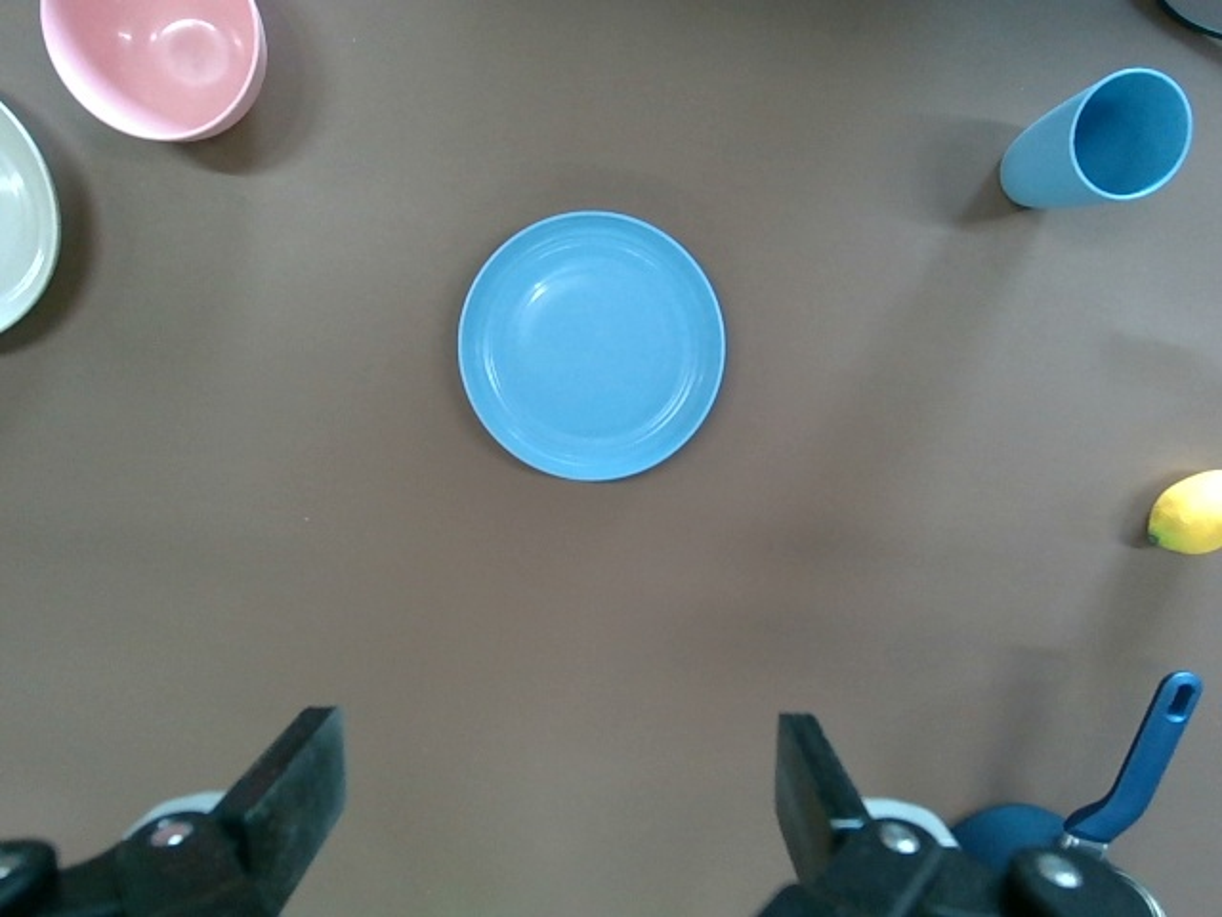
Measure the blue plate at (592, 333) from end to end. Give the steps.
Real size ≈ 20.1 cm
Opposite edges: (591, 213), (591, 480)
Apparent size = 480 − 213 = 267 px
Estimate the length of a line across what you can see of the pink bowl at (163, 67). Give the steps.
Real size ≈ 13.0 cm
Opposite edges: (56, 70), (264, 70)
Apparent size = 264 − 56 = 208 px
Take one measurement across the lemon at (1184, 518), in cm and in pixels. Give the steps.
Real size ≈ 6.0 cm
Opposite edges: (1184, 478), (1184, 553)
Apparent size = 553 − 478 = 75 px
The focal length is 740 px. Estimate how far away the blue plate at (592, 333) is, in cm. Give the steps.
Distance from the camera = focal length × real size / apparent size = 740 × 20.1 / 267 = 55.7 cm
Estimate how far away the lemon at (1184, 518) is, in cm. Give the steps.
Distance from the camera = focal length × real size / apparent size = 740 × 6.0 / 75 = 59.2 cm
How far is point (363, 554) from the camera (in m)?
0.597
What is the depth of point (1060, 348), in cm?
58.9
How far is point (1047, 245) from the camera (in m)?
0.575
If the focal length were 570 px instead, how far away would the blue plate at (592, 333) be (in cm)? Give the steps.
Distance from the camera = focal length × real size / apparent size = 570 × 20.1 / 267 = 42.9 cm
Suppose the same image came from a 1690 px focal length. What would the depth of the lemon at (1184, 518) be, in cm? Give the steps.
Distance from the camera = focal length × real size / apparent size = 1690 × 6.0 / 75 = 135.2 cm
